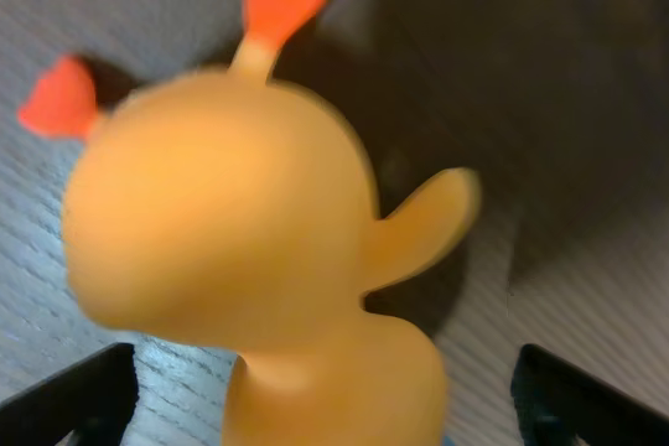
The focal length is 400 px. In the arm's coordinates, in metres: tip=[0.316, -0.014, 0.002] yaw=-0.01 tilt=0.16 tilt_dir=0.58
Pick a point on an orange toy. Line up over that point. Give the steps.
Orange toy: pixel (229, 236)
Going straight down, the gripper lands at: (316, 366)
Offset right in the picture ~ -0.015 m
Offset up in the picture ~ 0.040 m
Picture right, in the arm's axes = (cos(yaw), sin(yaw)) = (cos(-0.01), sin(-0.01)) = (1.000, -0.010)
Picture up, in the arm's axes = (-sin(yaw), cos(yaw)) = (0.010, 1.000)
Move = offset right * picture right + offset up * picture up = -0.015 * (1.000, -0.010) + 0.040 * (0.010, 1.000) = (-0.015, 0.040) m
Goal = tip + move = (0.316, -0.014) + (-0.015, 0.040) = (0.301, 0.026) m
Distance to move = sqrt((-0.015)**2 + 0.040**2) = 0.043 m
Lined up before the move (within 0.02 m)? 0.043 >= 0.02, so no
